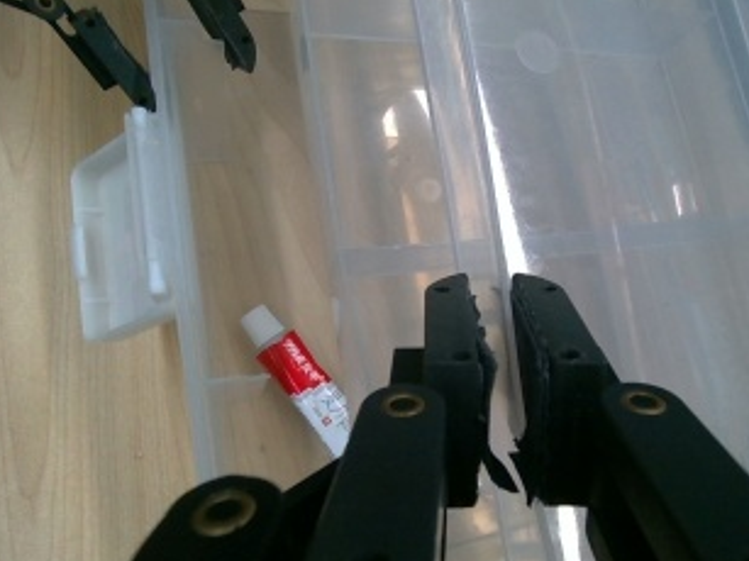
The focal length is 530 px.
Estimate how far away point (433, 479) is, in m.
0.06
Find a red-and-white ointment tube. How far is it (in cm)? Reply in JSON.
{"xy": [286, 359], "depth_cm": 23.6}
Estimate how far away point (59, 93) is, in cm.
25.4
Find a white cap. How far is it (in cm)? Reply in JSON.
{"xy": [262, 323], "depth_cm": 23.9}
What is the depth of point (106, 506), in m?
0.22
